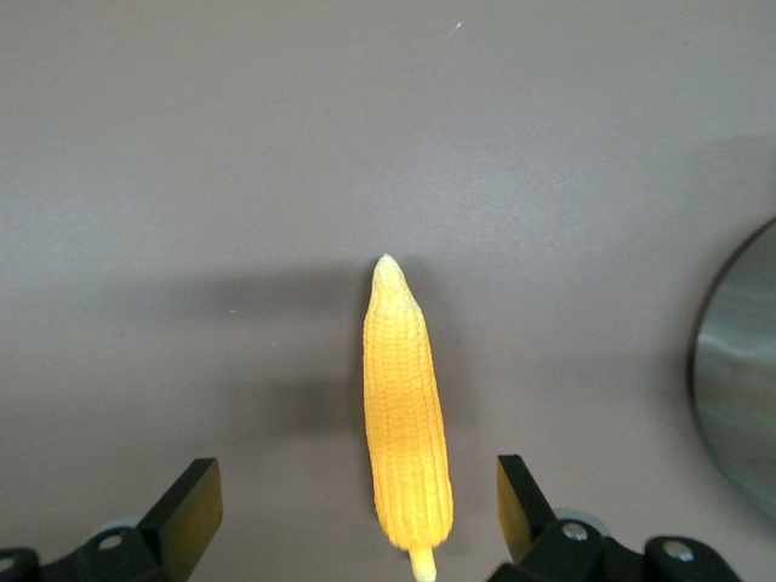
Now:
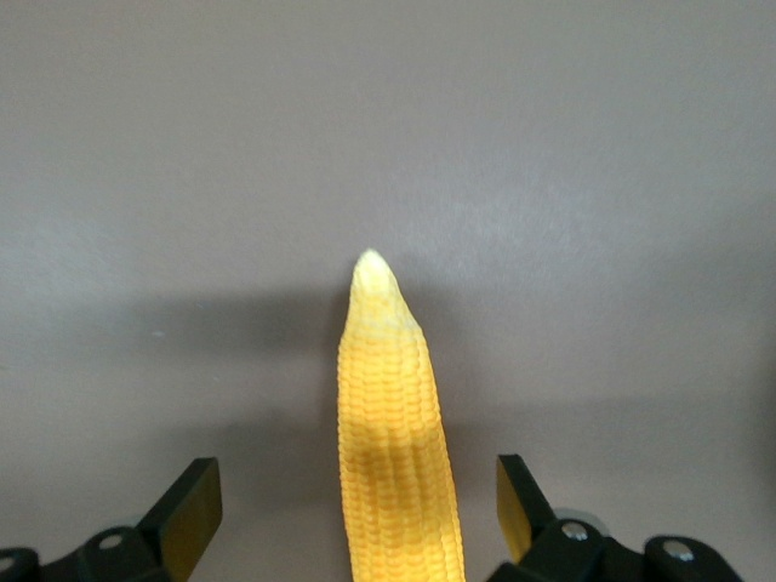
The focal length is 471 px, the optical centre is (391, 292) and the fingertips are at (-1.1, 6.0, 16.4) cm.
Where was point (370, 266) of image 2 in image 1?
[386, 265]
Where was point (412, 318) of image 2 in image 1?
[415, 301]
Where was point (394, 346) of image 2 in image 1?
[402, 320]
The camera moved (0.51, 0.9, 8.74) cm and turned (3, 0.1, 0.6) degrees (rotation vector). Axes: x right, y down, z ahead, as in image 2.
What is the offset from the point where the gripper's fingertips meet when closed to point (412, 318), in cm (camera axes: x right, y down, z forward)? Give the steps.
Same point in image 1: (415, 301)
Lens distortion: small
With the camera's turn undone = (415, 301) rotated by (-3, -0.1, -0.6) degrees = (414, 325)
Parallax in y = 325 − 318 = 7 px, too small to triangulate
Depth ≈ 19.5 cm
Right of the camera = (x − centre x) × depth ÷ focal length = (412 − 391) × 19.5 ÷ 471 = 0.9 cm
Down from the camera = (y − centre y) × depth ÷ focal length = (318 − 292) × 19.5 ÷ 471 = 1.1 cm
From the fingertips = (right, down, depth) − fingertips = (0.9, 1.1, 19.5) − (-1.1, 6.0, 16.4) = (2.0, -4.9, 3.1) cm
Between the fingers? no
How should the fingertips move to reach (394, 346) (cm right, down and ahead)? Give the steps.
Same point in image 1: (402, 320)
Lens distortion: small
With the camera's turn undone = (402, 320) rotated by (-3, -0.1, -0.6) degrees = (402, 345)
Parallax in x = 402 − 394 = 8 px, too small to triangulate
Depth ≈ 17.9 cm
Right of the camera = (x − centre x) × depth ÷ focal length = (394 − 391) × 17.9 ÷ 471 = 0.1 cm
Down from the camera = (y − centre y) × depth ÷ focal length = (346 − 292) × 17.9 ÷ 471 = 2.1 cm
From the fingertips = (right, down, depth) − fingertips = (0.1, 2.1, 17.9) − (-1.1, 6.0, 16.4) = (1.2, -3.9, 1.5) cm
Between the fingers? no
